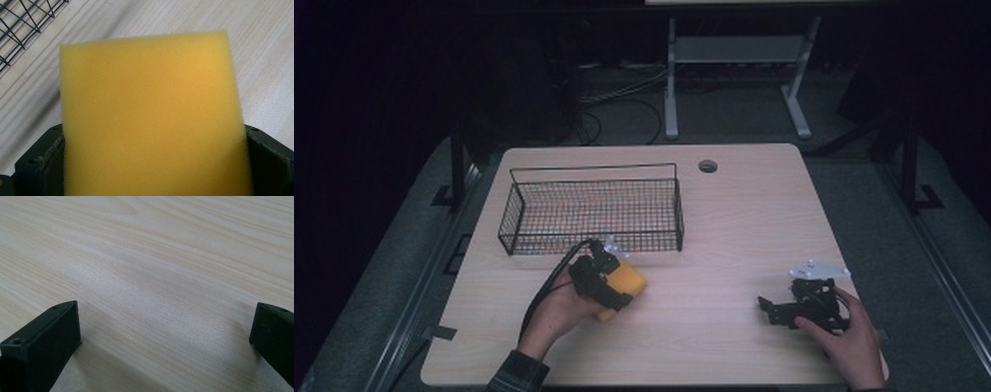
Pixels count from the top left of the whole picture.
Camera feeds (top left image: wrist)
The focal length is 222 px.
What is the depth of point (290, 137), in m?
0.136
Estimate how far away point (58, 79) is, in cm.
13.5
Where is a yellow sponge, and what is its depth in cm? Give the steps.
Position in the image: (150, 140)
Edge pixels: (66, 146), (245, 136)
Span in the image = sqrt((245 - 66)**2 + (146 - 136)**2) = 179 px
True span ~ 6.9 cm
Distance = focal length * true span / span in the image = 222 * 6.9 / 179 = 8.6 cm
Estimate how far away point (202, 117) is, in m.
0.083
